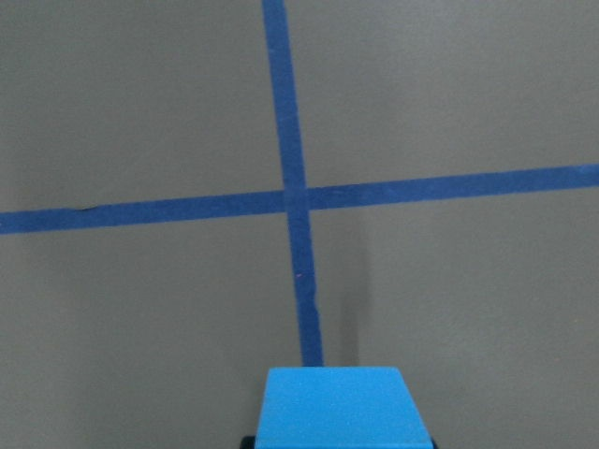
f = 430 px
Depth estimate for pixel (162, 112), please.
~19.0 centimetres
Which object has the greater depth, pixel (355, 217) or pixel (331, 433)?
Pixel (355, 217)
Could you estimate how far pixel (431, 247) is from the camera?
~19.1 centimetres
What depth does the camera see pixel (85, 286) at?
~19.8 centimetres
Pixel (10, 142) is how far from the camera?
~19.3 centimetres
Estimate the true distance between pixel (10, 142) and pixel (331, 433).
~18.3 centimetres
What depth would a depth sensor at the camera report for pixel (379, 145)?
~18.8 centimetres
